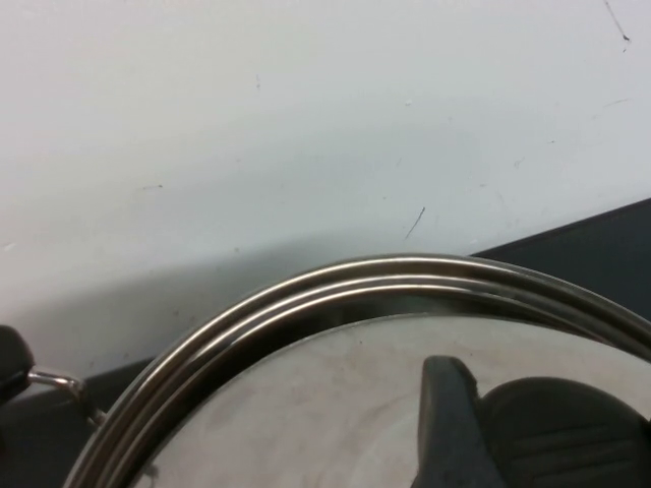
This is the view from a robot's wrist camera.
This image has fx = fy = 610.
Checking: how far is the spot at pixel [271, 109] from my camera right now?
From where the picture was taken, the spot at pixel [271, 109] is about 28.9 cm away.
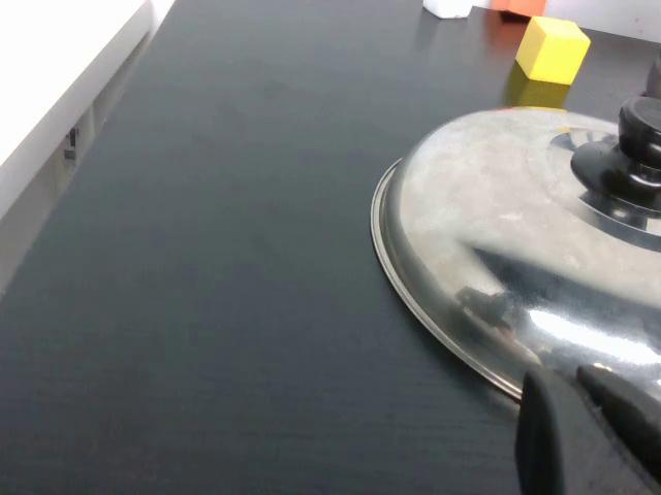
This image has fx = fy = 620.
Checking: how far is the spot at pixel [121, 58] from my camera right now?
From where the picture was taken, the spot at pixel [121, 58] is about 54.9 cm away.
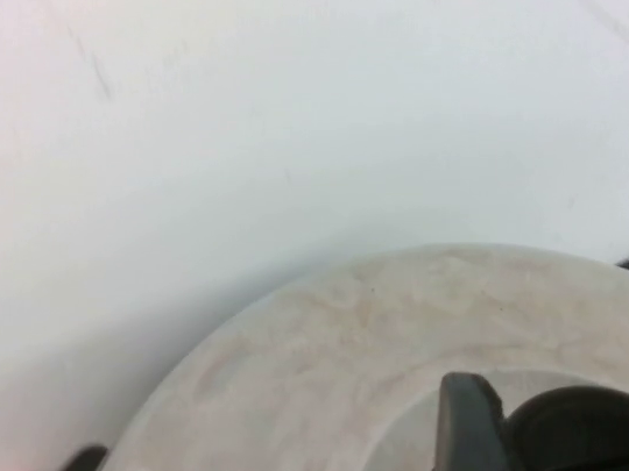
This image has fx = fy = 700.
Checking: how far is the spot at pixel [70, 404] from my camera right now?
From where the picture was taken, the spot at pixel [70, 404] is about 34.5 cm away.
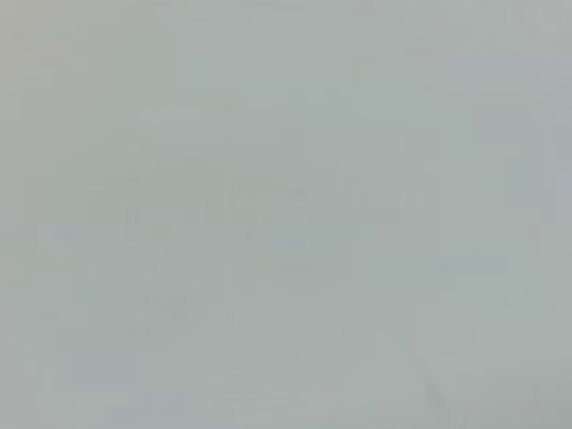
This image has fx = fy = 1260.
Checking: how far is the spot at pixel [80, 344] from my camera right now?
From where the picture was taken, the spot at pixel [80, 344] is about 38.8 cm away.
